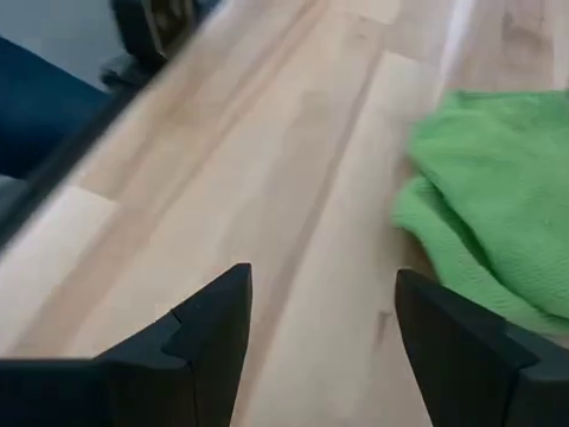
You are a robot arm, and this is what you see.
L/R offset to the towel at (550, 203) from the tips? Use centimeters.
For the towel at (550, 203): 12.9 cm right.

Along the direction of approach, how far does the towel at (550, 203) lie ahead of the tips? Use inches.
3.8 in or so.

